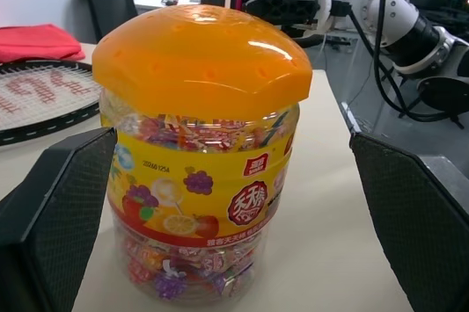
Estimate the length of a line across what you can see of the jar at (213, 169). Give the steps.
Actual span ~ 19.6 cm
Edges: (194, 5), (229, 296)
Span in the image = sqrt((229 - 194)**2 + (296 - 5)**2) = 293 px
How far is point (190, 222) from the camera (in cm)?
19.6
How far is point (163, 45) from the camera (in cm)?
17.0
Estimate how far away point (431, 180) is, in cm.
6.8
